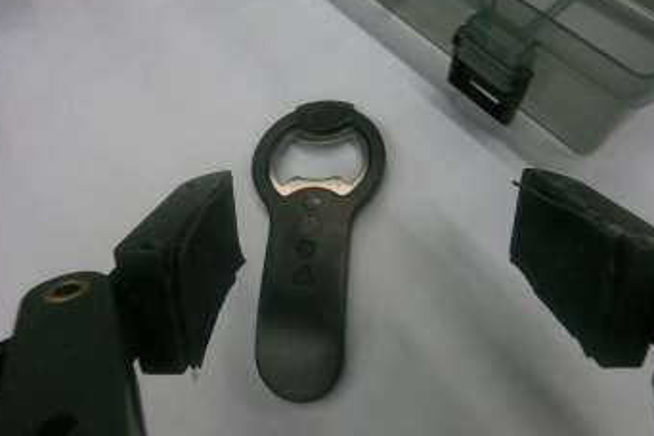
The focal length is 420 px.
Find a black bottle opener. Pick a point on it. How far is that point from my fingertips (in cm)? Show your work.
Where the fingertips would meet: pixel (378, 230), depth: about 11.2 cm
Black bottle opener: pixel (314, 239), depth: about 13.1 cm
Ahead = object depth - fingertip depth = 13.1 - 11.2 = 1.9 cm
Right of the fingertips: about -1.9 cm
Down from the fingertips: about 0.4 cm
Total distance = sqrt(ahead^2 + right^2 + down^2) = sqrt(1.9^2 + (-1.9)^2 + 0.4^2) = 2.7 cm
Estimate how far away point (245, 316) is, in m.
0.133
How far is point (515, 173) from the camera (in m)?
0.139
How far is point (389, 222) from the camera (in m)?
0.139
